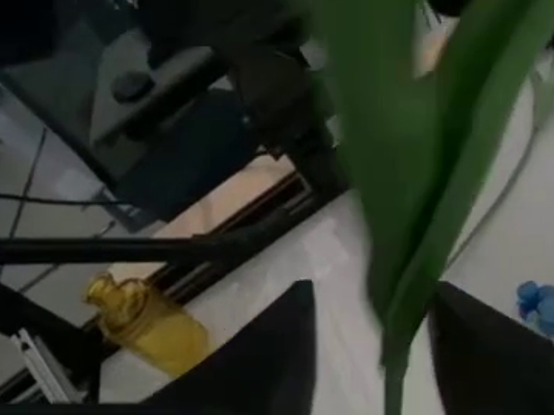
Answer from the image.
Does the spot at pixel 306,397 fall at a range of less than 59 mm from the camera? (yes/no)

no

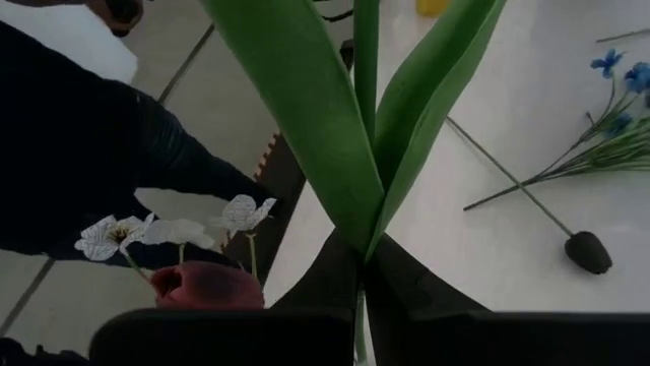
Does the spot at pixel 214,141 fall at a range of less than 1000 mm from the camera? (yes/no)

no

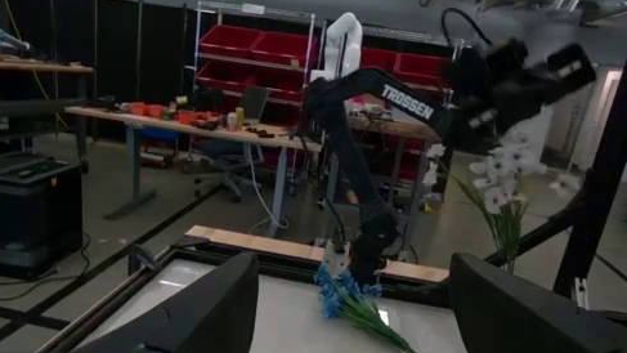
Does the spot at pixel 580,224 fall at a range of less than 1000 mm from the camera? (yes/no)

yes

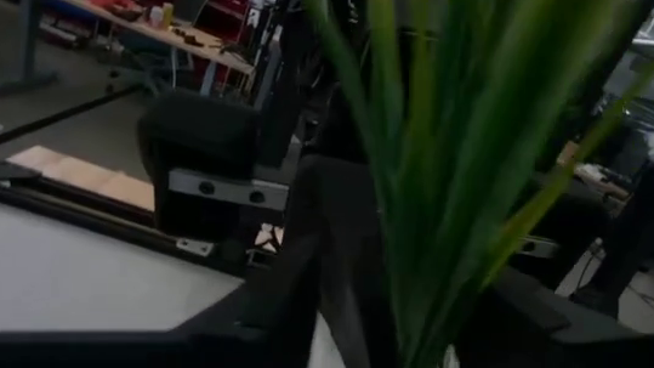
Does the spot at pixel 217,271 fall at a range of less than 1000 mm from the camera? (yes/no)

yes

